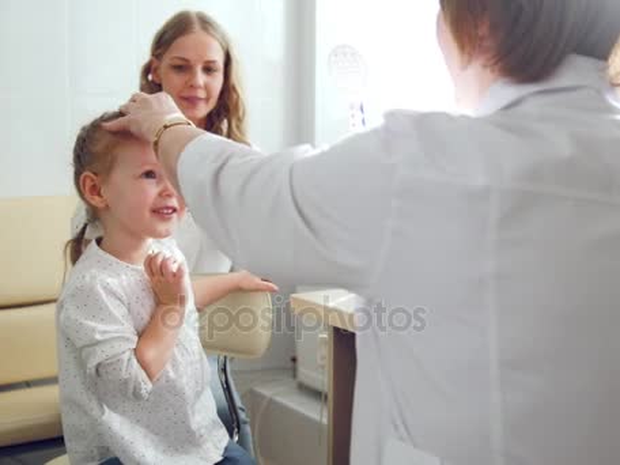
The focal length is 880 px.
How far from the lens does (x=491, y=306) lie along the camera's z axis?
0.91 metres

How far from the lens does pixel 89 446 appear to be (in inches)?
58.3

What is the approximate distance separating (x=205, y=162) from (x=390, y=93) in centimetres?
199

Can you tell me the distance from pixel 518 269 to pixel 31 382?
1.90 metres

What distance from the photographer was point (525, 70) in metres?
0.97

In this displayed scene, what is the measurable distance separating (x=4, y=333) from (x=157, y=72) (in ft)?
2.69

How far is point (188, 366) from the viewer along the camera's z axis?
1553 mm

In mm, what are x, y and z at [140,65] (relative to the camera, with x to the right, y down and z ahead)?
(-526, -517, 2721)

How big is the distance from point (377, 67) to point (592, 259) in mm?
2120

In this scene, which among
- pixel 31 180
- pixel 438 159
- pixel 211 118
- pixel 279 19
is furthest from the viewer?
pixel 279 19

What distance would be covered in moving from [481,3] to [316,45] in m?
2.05

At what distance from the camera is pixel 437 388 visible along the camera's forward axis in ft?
3.15

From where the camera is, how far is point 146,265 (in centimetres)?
149

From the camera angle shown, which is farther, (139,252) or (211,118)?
(211,118)

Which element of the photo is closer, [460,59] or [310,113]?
[460,59]

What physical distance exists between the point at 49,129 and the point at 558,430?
1991mm

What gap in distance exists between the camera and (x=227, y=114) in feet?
7.00

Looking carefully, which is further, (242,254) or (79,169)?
(79,169)

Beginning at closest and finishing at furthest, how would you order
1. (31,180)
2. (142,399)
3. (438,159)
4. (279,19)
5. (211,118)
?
(438,159) < (142,399) < (211,118) < (31,180) < (279,19)

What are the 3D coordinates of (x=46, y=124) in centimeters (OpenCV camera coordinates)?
(-77, -32, 256)

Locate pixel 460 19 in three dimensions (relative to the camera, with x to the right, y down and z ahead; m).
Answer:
(0.17, -0.24, 0.98)

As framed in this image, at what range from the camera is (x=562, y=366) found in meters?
0.93

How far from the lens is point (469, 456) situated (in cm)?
96
